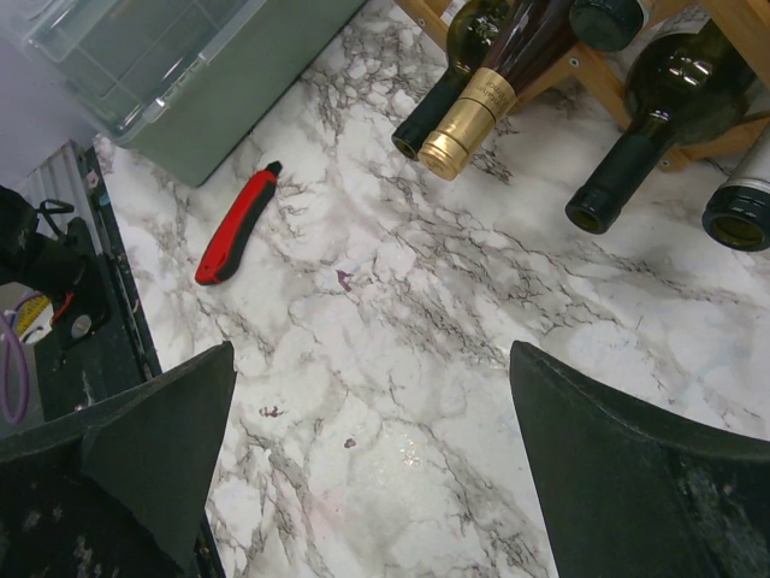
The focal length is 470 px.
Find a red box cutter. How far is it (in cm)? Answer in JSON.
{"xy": [220, 261], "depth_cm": 48.1}
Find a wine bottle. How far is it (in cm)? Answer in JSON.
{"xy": [691, 84], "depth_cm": 27.7}
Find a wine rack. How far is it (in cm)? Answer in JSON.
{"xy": [741, 18], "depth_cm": 23.6}
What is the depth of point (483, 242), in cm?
40.1
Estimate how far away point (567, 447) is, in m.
0.100
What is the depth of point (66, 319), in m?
0.556
